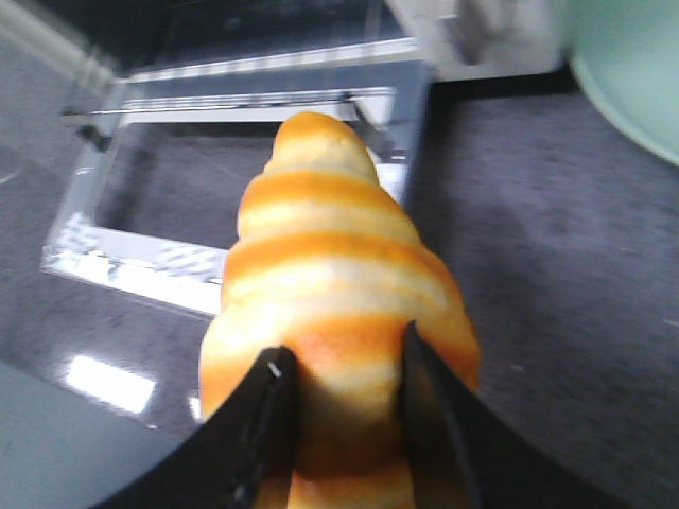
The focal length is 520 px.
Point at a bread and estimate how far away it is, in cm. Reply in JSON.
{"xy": [331, 269], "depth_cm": 10.9}
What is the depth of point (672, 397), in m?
0.211
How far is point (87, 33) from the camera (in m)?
0.391
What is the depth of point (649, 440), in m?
0.209
